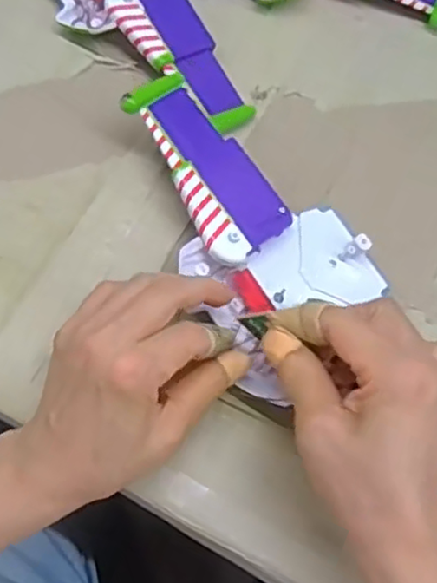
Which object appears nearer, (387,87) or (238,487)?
(238,487)

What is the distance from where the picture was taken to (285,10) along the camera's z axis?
0.478m

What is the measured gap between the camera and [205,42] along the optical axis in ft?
1.469

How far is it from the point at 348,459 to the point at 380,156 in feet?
0.761

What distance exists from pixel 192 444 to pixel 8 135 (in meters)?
0.225

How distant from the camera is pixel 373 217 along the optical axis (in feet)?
1.402

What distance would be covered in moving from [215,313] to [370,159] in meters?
0.157

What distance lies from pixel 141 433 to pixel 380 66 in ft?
1.034

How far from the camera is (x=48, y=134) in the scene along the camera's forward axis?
420 mm

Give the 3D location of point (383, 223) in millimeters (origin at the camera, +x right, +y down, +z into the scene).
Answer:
(102, -43, 427)

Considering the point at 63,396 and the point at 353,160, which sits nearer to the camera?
the point at 63,396

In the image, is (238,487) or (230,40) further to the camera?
(230,40)

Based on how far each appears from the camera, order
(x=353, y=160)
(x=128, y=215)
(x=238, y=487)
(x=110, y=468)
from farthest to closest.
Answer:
(x=353, y=160)
(x=128, y=215)
(x=238, y=487)
(x=110, y=468)

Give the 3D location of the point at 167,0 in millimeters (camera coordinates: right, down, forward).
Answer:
(-35, -195, 445)

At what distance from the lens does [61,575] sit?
0.501 meters

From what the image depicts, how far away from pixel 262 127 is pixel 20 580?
0.363 metres

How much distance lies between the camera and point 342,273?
1.301ft

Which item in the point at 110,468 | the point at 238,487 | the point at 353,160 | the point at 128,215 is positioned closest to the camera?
the point at 110,468

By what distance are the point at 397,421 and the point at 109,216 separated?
0.683ft

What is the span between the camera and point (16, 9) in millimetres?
449

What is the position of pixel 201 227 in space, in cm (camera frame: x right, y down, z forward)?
(-1.0, -3.6, 37.7)

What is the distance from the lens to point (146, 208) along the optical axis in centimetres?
40.7

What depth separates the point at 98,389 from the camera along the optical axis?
30.0cm
